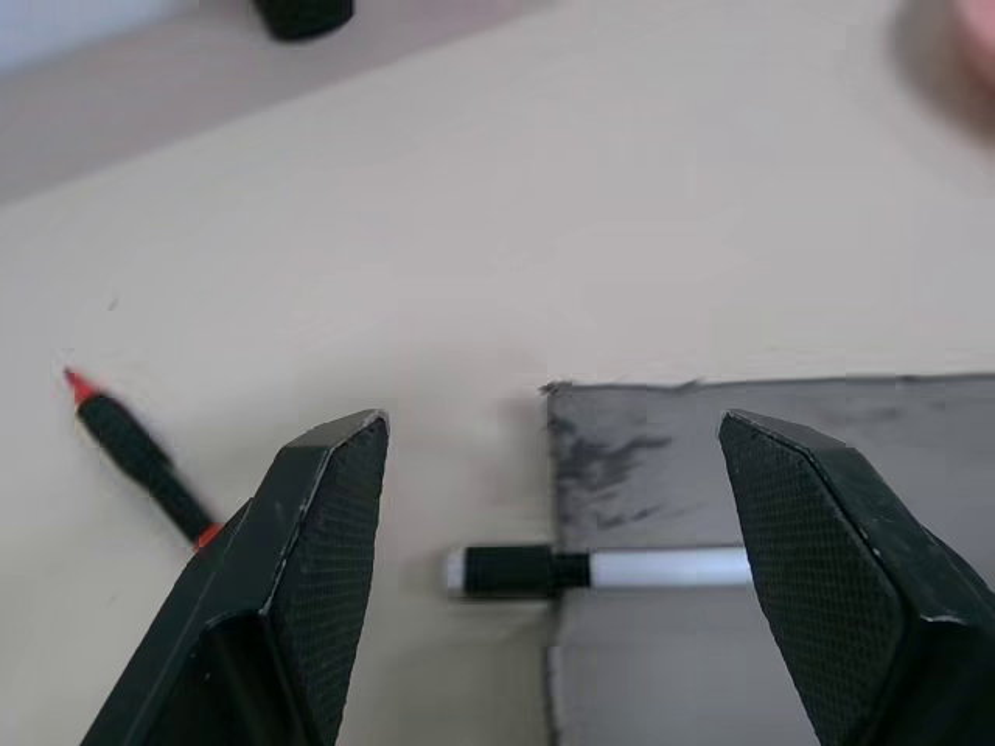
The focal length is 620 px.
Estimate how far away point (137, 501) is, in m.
0.211
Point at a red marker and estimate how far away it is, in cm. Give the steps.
Position in the image: (137, 454)
Endpoints: (120, 468), (153, 439)
Size in pixels = √((153 − 120)² + (468 − 439)²) = 44 px
Actual size ≈ 1.5 cm
Distance = focal length × actual size / size in pixels = 620 × 1.5 / 44 = 21.1 cm
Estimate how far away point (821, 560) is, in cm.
7.2
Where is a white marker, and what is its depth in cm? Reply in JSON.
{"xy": [599, 571], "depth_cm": 17.0}
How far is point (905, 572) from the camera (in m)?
0.062
